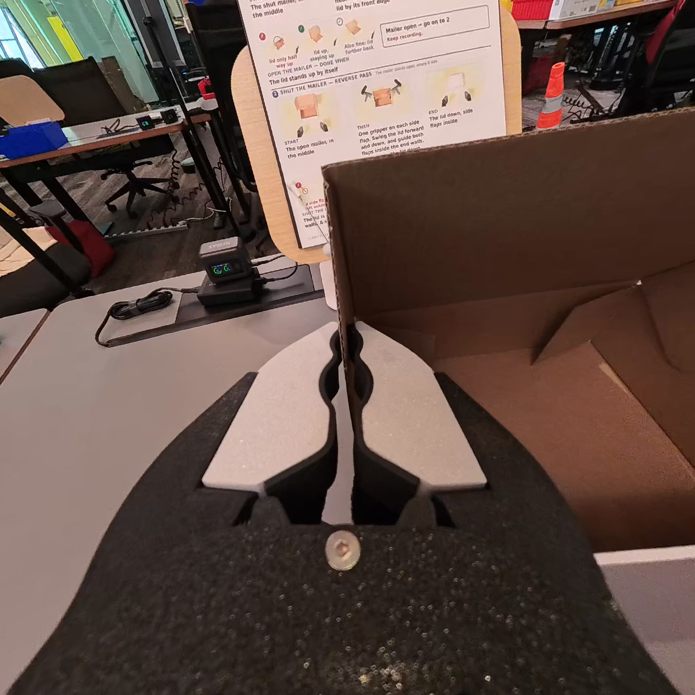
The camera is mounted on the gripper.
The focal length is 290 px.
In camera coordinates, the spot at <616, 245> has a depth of 21 centimetres.
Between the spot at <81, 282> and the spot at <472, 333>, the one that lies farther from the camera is the spot at <81, 282>.
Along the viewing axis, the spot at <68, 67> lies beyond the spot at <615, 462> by 199 centimetres.
